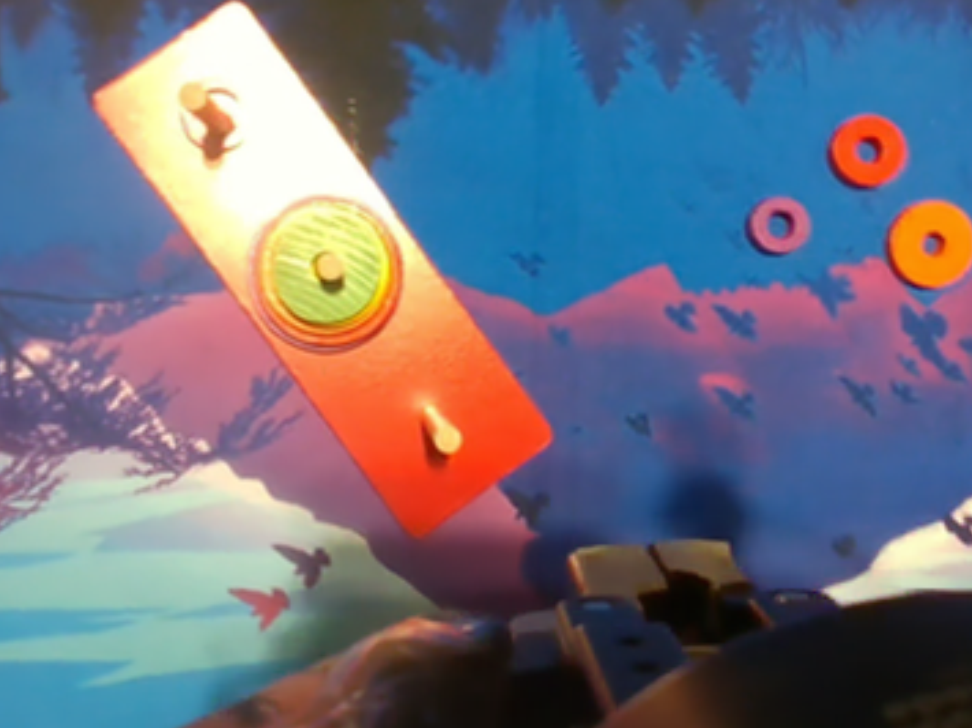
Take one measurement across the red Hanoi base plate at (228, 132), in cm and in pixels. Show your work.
Actual span ≈ 18.0 cm
Edges: (165, 50), (485, 487)
Span in the image = √((485 - 165)² + (487 - 50)²) = 542 px
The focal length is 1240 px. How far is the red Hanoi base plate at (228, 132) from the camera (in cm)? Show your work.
Distance from the camera = focal length × actual span / span in the image = 1240 × 18.0 / 542 = 41.2 cm
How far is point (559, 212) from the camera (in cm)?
42.2
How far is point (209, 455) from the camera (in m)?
0.412
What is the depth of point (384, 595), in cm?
41.7
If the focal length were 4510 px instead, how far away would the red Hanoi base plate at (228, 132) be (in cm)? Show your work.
Distance from the camera = focal length × actual span / span in the image = 4510 × 18.0 / 542 = 149.8 cm
